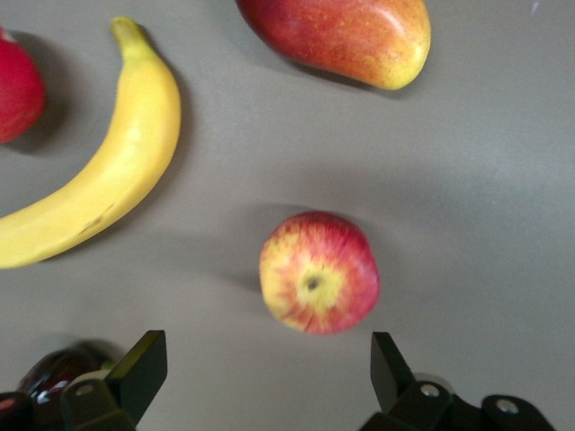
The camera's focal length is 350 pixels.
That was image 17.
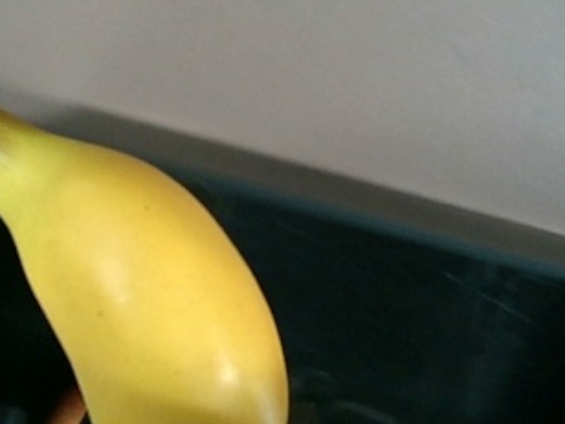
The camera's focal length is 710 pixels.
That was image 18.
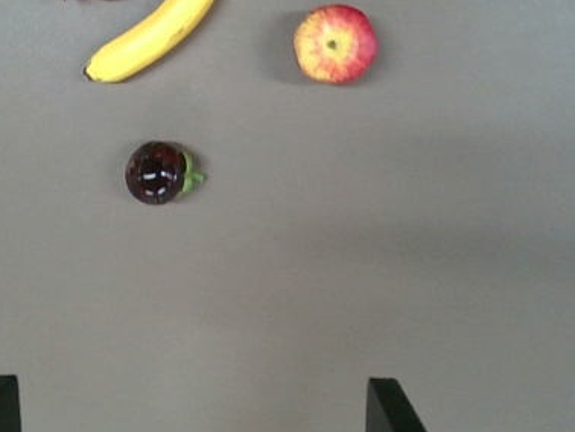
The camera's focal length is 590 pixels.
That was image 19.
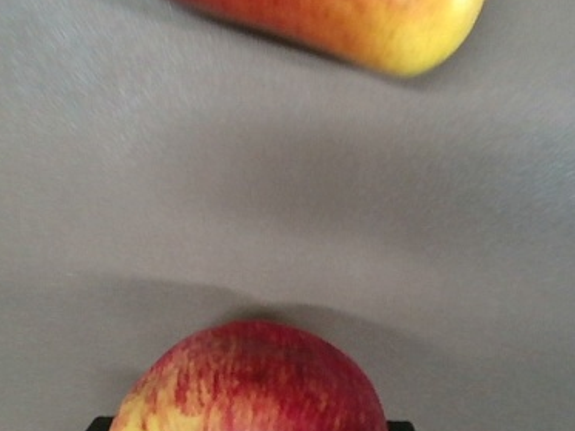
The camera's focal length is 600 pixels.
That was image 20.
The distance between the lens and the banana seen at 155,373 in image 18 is 12.5 centimeters.
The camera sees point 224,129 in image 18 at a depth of 32.4 centimeters.
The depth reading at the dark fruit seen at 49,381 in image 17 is 23.1 centimeters.
